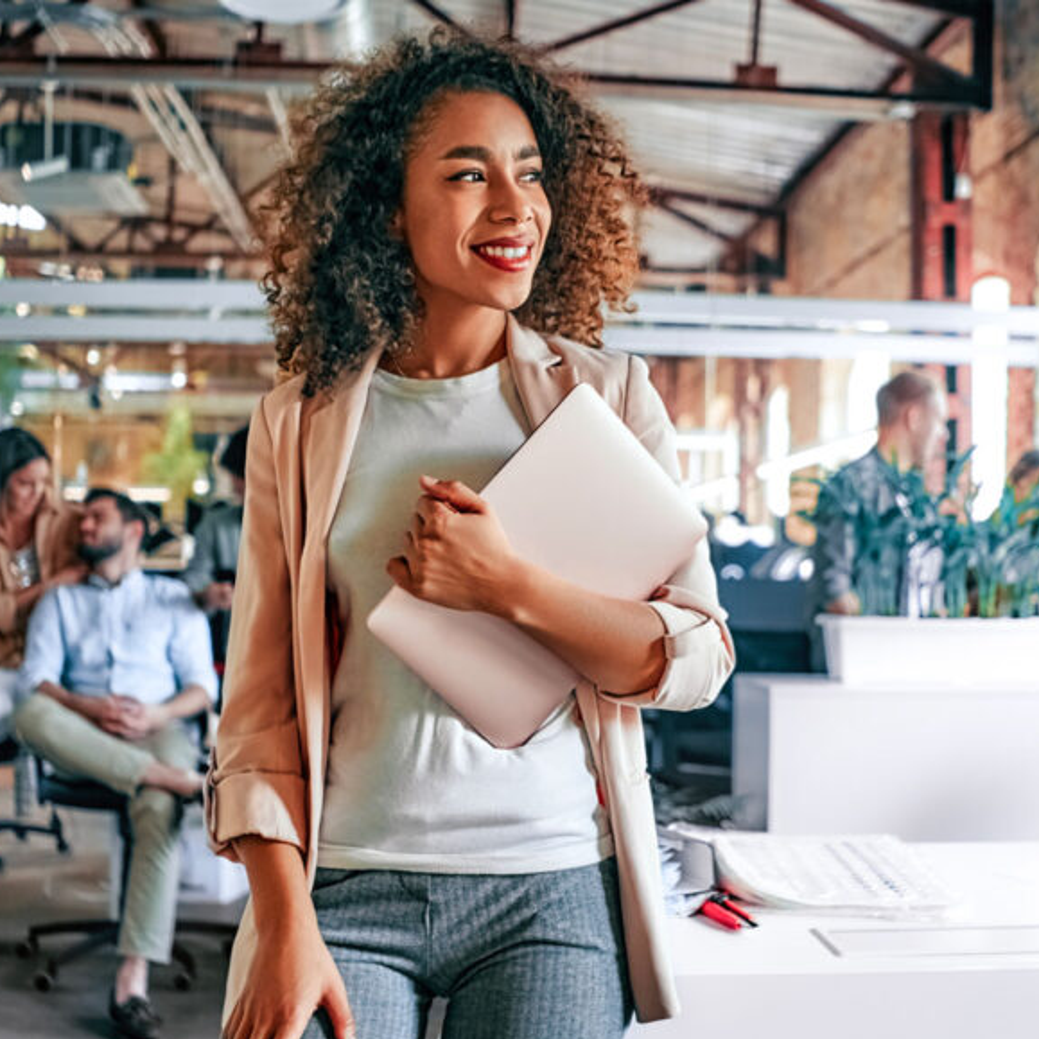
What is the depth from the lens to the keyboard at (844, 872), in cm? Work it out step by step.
Opposite edges: (717, 872), (940, 878)
Actual span across the line of sight ≈ 25.5 cm
Apparent span = √((940 − 717)² + (878 − 872)²) = 223 px
Focal length ≈ 1390 px
Distance = focal length × actual span / apparent span = 1390 × 25.5 / 223 = 158.9 cm
